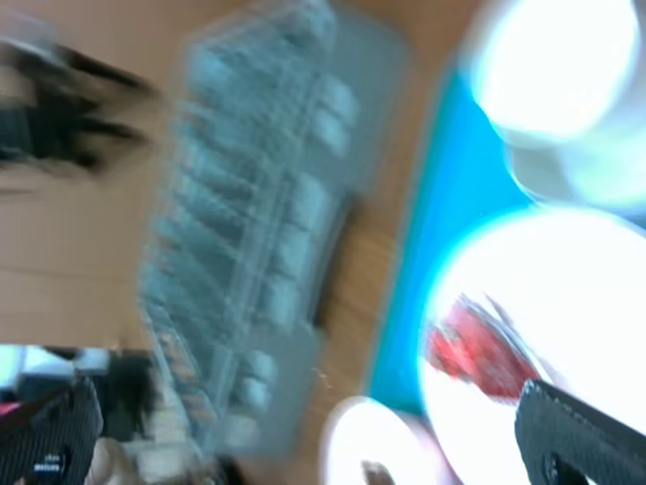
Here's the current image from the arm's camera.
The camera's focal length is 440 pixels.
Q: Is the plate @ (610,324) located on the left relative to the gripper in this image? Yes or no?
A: no
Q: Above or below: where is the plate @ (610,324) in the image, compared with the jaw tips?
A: above
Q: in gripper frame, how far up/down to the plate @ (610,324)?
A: down 7.4 centimeters
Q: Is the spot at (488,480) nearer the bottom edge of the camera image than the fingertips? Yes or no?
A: yes
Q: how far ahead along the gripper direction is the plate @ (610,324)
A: ~13.4 centimeters
